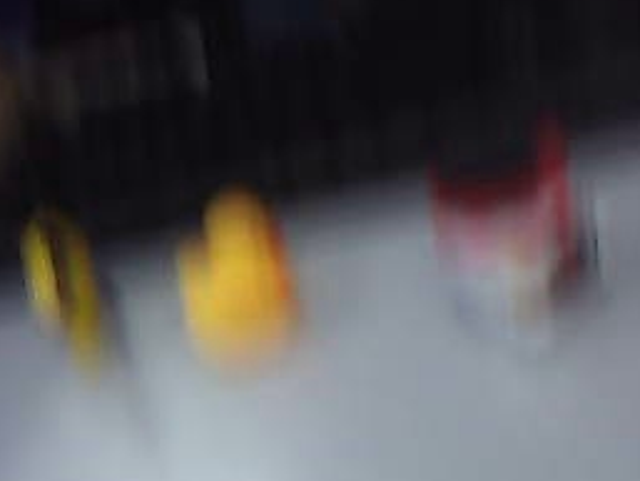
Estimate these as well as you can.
Question: Let me know the depth of the white doll @ column 511, row 230.
Answer: 39 cm

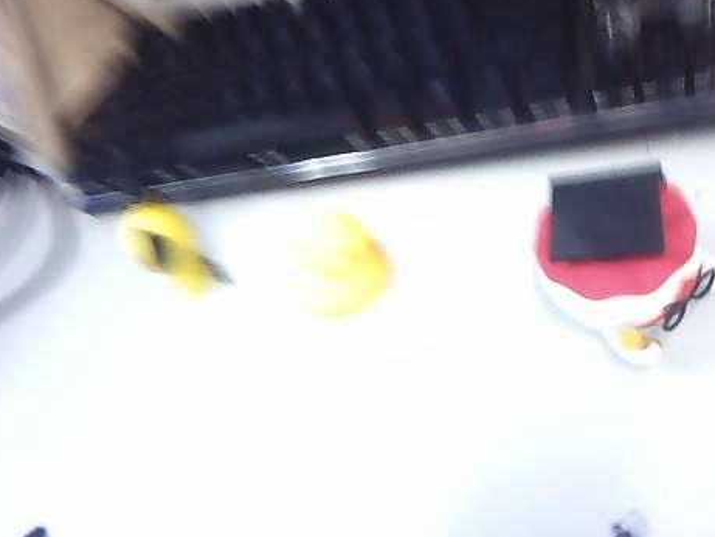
Question: Let me know the depth of the different color @ column 619, row 264.
Answer: 21 cm

